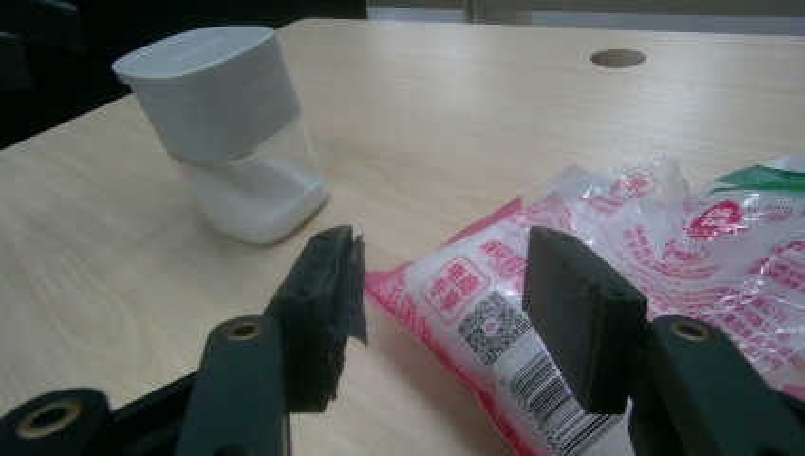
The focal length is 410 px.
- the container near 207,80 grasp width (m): 0.080
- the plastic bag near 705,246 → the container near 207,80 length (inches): 9.5
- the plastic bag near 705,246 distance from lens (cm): 18.0
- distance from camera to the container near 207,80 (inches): 7.8
